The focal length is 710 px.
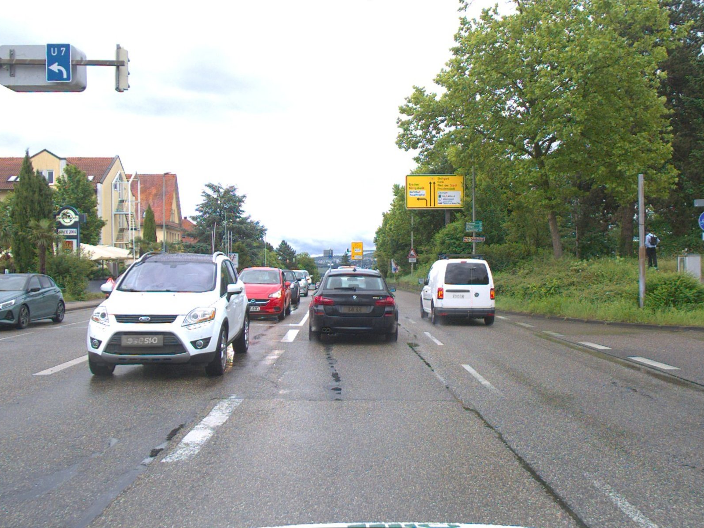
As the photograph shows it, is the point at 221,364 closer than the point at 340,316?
Yes

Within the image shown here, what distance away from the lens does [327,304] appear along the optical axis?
13.5 meters

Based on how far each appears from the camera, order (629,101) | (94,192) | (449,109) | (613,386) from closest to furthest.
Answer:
1. (613,386)
2. (629,101)
3. (449,109)
4. (94,192)

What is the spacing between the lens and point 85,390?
8771 mm

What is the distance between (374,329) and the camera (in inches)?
532

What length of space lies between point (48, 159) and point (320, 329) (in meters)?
71.3

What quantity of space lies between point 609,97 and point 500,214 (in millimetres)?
12117

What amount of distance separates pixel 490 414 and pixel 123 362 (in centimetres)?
481

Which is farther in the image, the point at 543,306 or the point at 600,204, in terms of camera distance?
the point at 600,204

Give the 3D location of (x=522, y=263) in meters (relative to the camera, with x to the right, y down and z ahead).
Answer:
(7.61, -0.02, 31.56)

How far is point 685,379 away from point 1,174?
8248 cm

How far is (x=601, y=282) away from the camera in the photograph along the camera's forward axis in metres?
24.0

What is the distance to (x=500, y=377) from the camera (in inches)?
389

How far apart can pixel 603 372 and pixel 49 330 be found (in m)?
13.9

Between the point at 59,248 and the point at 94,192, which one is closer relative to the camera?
the point at 59,248

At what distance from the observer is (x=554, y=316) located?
22744 millimetres

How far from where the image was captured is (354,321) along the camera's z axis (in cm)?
1336

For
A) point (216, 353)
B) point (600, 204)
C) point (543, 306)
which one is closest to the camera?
point (216, 353)

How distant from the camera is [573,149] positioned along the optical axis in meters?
27.1

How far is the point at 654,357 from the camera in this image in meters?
12.2

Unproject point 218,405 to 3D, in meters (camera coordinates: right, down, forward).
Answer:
(-1.46, 1.48, 7.83)

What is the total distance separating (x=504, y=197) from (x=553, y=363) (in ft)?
93.8

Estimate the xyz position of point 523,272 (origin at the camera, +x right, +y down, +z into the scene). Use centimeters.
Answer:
(686, 32, 2822)
